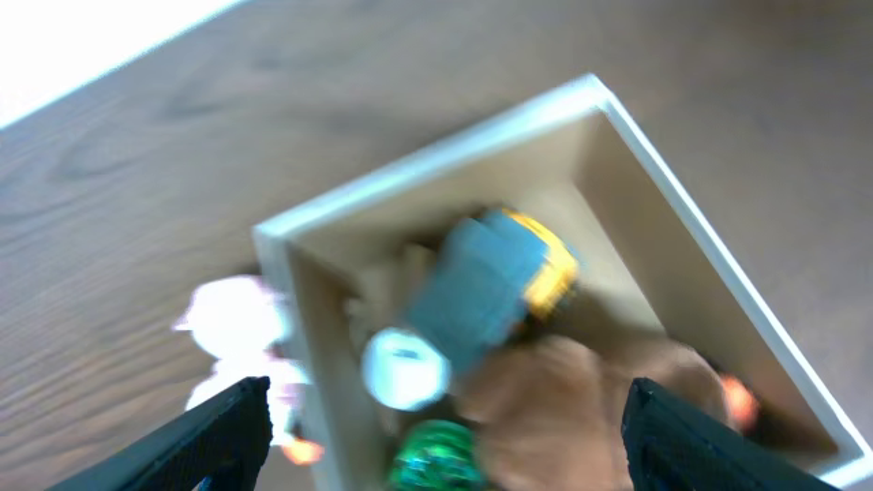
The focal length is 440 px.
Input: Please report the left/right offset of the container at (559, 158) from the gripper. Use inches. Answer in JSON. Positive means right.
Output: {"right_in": 2.9}
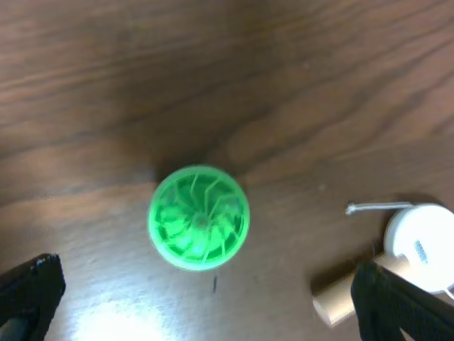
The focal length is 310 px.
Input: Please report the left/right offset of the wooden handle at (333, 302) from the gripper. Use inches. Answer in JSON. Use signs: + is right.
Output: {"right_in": 2.8}
